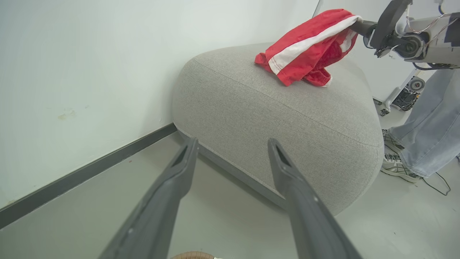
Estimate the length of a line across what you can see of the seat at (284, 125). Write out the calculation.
Physical size ≈ 54.0 cm
Endpoints: (171, 102), (383, 145)
Size in pixels = sqrt((383 - 171)^2 + (145 - 102)^2) = 216 px
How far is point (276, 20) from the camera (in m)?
0.923
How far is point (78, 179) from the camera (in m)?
0.440
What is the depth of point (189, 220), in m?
0.462
